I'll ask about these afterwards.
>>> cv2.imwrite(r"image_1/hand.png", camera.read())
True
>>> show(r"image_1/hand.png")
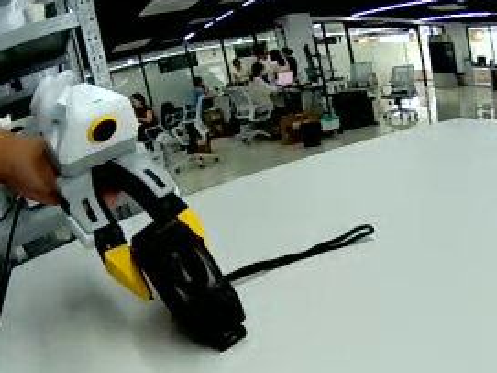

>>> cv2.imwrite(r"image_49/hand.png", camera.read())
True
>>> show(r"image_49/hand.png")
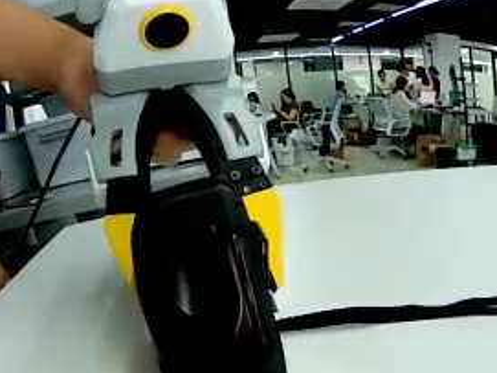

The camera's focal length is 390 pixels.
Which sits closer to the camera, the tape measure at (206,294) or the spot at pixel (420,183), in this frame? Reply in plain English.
Of the tape measure at (206,294) and the spot at pixel (420,183), the lower depth value goes to the tape measure at (206,294).
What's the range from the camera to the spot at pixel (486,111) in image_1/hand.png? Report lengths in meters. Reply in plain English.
The picture puts the spot at pixel (486,111) in image_1/hand.png at a depth of 4.77 m.
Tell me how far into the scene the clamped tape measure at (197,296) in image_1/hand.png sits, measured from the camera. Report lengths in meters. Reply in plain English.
Along the camera's viewing axis, the clamped tape measure at (197,296) in image_1/hand.png is 0.25 m out.
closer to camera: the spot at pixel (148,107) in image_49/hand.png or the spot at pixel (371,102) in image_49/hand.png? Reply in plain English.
When the spot at pixel (148,107) in image_49/hand.png and the spot at pixel (371,102) in image_49/hand.png are compared by distance to the camera, the closer is the spot at pixel (148,107) in image_49/hand.png.
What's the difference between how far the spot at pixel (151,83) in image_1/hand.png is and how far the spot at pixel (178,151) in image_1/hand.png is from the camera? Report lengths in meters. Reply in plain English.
Along the optical axis, the spot at pixel (151,83) in image_1/hand.png is offset behind the spot at pixel (178,151) in image_1/hand.png by 1.09 m.
